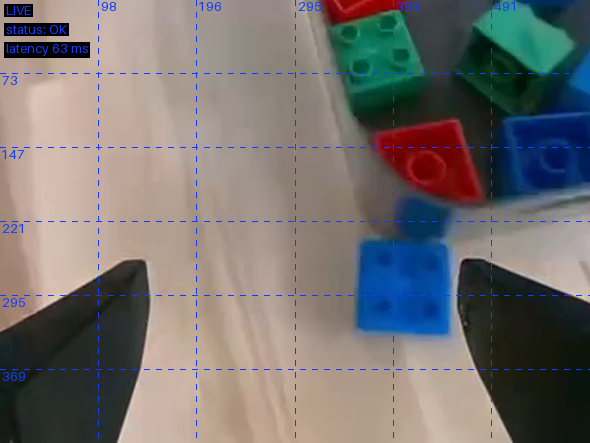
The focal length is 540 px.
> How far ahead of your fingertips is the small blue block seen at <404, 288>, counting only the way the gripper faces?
3 in.
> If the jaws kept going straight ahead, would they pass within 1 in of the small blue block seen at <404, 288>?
No.
